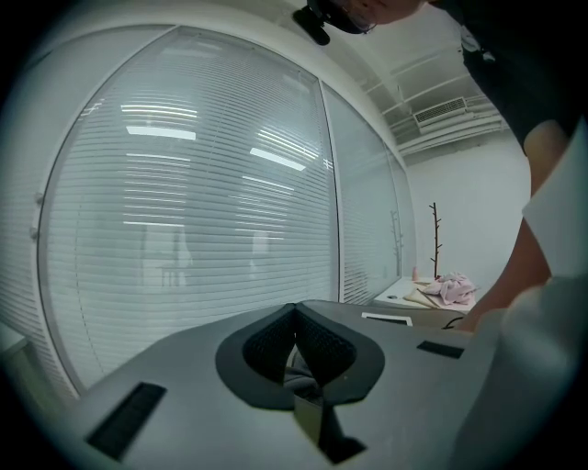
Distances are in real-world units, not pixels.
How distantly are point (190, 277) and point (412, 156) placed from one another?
344.3 centimetres

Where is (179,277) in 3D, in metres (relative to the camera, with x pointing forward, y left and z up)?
(0.290, 0.296, -0.110)

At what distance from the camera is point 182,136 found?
0.298 meters

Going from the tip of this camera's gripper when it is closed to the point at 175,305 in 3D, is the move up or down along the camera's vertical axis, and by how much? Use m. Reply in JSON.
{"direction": "down", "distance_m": 0.130}

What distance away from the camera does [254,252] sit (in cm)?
41.9

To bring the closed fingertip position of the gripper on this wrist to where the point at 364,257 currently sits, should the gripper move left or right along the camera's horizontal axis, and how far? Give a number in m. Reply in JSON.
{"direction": "right", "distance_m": 0.409}

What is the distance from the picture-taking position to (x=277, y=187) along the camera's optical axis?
48.5 cm

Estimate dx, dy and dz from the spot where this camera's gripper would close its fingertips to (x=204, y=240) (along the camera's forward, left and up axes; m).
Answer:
(0.227, 0.251, 0.038)

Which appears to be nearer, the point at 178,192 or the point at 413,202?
the point at 178,192

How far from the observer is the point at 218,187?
14.41 inches

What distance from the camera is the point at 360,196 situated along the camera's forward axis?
0.805 m

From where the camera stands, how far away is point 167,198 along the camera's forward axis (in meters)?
0.284

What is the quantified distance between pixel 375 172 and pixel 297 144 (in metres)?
0.828

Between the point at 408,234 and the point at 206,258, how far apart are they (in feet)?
6.847

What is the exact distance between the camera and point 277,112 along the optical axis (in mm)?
505

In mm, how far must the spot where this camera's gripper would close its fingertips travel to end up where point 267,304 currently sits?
375

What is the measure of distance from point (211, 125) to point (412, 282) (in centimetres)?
165.4

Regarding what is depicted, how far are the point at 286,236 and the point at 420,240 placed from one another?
2.482m

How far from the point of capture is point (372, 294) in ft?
2.670

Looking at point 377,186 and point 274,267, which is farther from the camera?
point 377,186

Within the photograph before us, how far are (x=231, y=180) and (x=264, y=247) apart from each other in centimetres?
23.6

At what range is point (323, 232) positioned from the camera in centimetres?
60.0

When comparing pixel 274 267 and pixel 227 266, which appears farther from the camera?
pixel 274 267

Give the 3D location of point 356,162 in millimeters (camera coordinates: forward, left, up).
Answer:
(841, -430, 505)

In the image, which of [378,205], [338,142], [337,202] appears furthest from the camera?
[378,205]

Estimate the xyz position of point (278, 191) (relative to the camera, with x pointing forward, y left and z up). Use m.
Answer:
(0.487, 0.056, 0.160)

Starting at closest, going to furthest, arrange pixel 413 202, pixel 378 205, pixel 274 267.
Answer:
pixel 274 267 → pixel 378 205 → pixel 413 202
